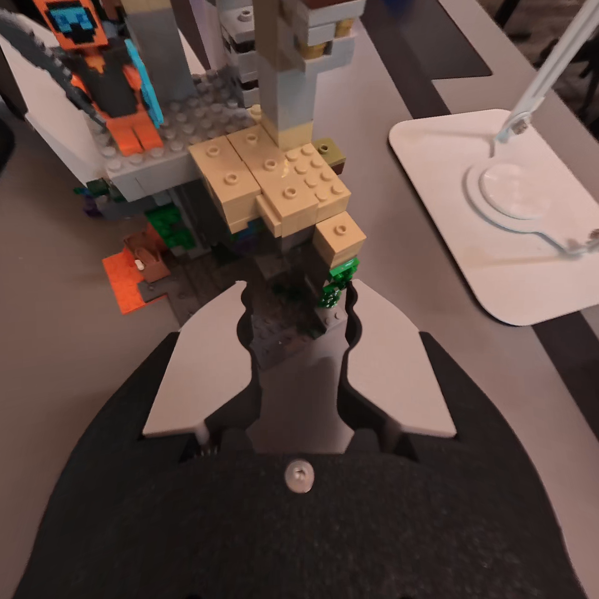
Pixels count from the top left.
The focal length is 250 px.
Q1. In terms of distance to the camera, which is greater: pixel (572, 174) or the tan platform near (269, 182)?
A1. pixel (572, 174)

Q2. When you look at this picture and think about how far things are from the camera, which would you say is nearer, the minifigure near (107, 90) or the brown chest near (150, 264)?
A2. the minifigure

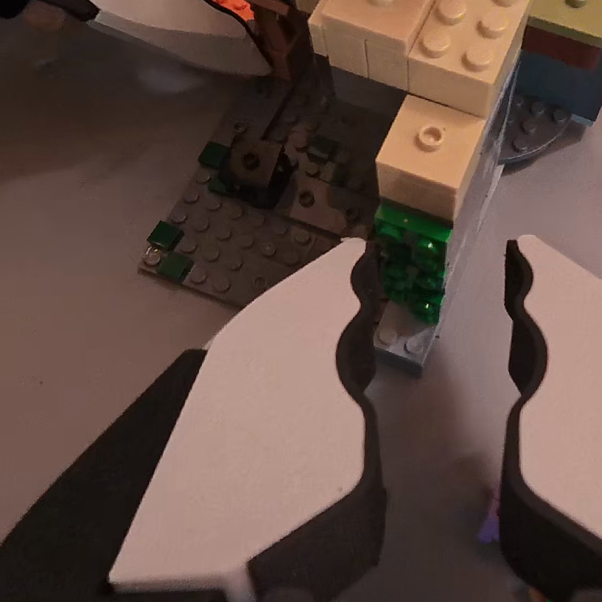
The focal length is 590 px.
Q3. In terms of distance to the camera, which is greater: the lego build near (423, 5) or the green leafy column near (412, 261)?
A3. the green leafy column

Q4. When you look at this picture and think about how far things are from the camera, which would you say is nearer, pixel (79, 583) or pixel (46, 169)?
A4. pixel (79, 583)

